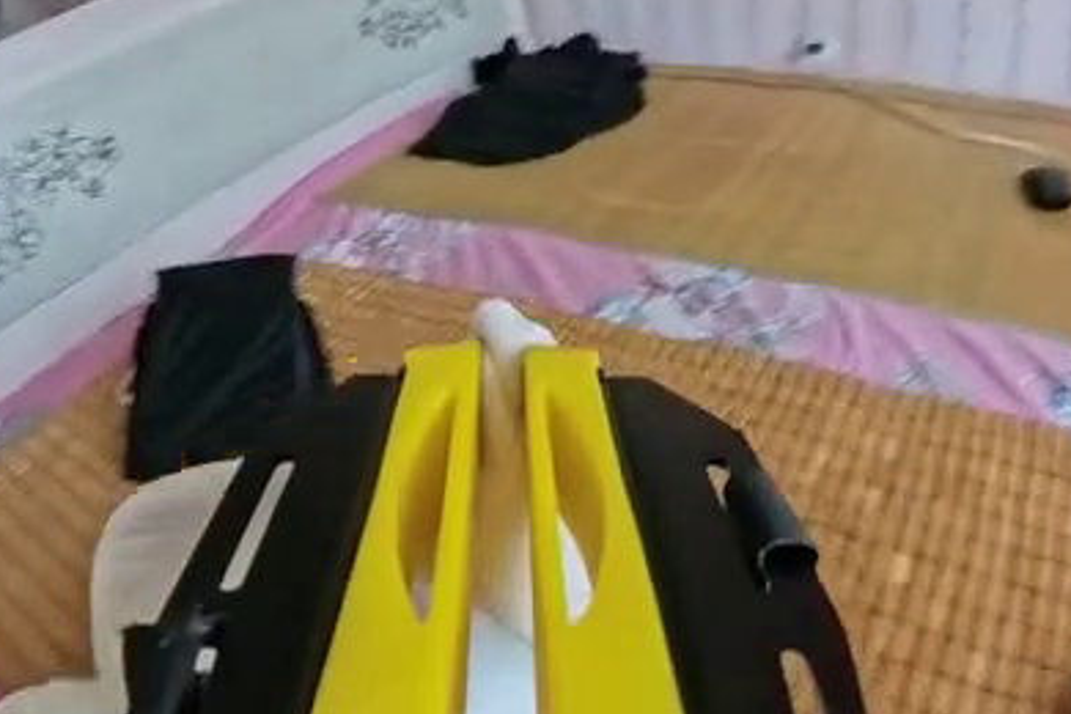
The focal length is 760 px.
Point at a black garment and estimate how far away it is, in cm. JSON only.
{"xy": [229, 350], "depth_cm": 87.2}
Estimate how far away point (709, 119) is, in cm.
132.2
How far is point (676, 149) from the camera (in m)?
1.25
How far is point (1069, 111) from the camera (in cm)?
113.2
